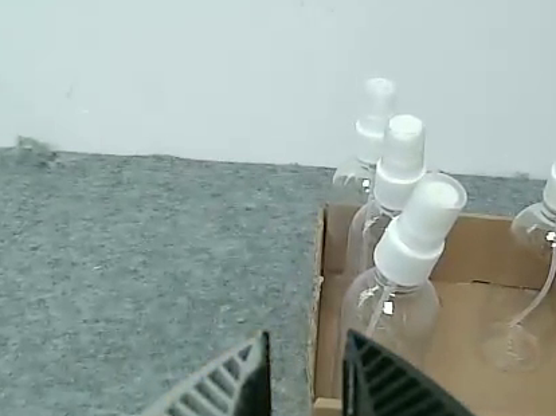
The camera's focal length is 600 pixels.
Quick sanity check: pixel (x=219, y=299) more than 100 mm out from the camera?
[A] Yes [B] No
[A] Yes
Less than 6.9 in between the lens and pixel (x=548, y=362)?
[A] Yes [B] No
[B] No
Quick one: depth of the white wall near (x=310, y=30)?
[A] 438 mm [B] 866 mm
[A] 438 mm
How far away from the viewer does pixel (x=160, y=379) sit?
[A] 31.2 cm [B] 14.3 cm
[A] 31.2 cm
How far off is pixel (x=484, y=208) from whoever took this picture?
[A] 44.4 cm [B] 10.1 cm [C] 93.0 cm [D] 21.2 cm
[A] 44.4 cm
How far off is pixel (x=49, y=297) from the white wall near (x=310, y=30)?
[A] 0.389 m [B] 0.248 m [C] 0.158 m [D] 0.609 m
[B] 0.248 m
